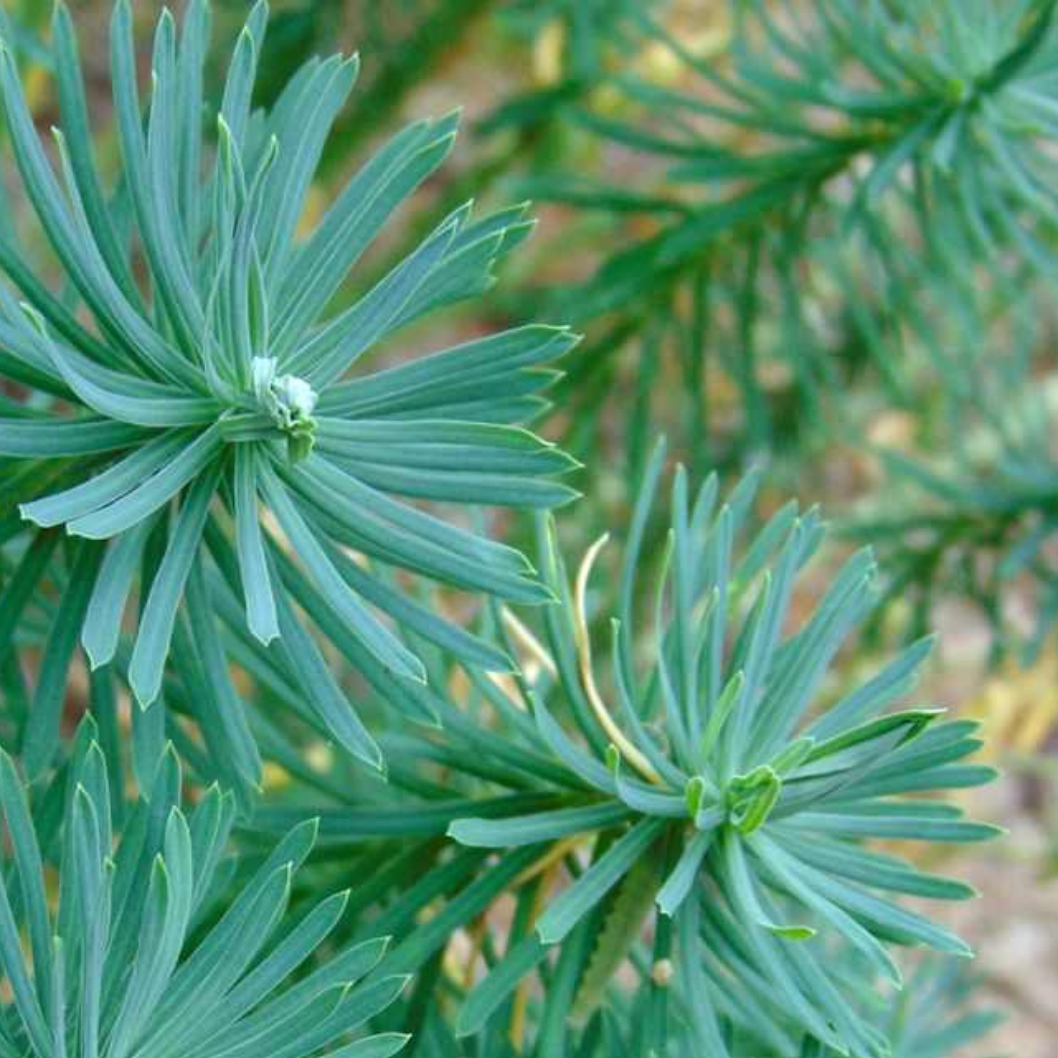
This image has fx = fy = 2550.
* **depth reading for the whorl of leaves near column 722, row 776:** 19cm
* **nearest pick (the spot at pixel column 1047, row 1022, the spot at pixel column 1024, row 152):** The spot at pixel column 1024, row 152
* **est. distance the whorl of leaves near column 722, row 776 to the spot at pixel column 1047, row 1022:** 27cm
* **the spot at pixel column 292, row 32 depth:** 28cm
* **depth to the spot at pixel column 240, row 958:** 18cm
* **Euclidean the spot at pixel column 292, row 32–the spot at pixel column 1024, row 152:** 9cm
